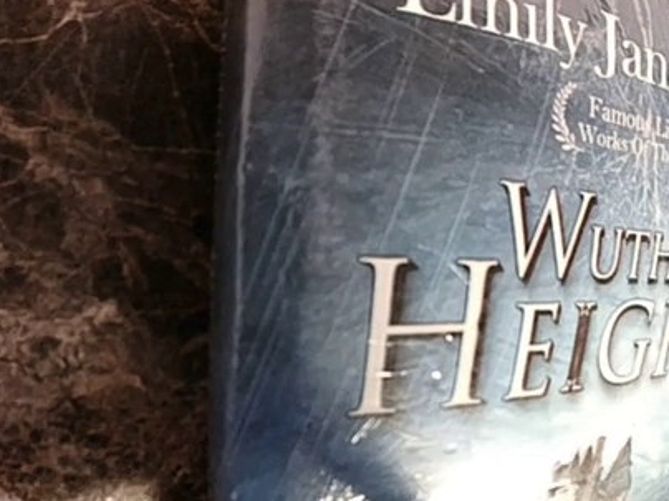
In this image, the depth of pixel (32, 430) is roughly 7.6 cm.
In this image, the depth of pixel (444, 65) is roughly 7.8 cm.
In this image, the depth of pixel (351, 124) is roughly 7.4 cm.
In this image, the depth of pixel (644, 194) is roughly 9.7 cm.
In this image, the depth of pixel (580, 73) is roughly 8.8 cm.
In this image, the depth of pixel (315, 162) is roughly 7.3 cm.
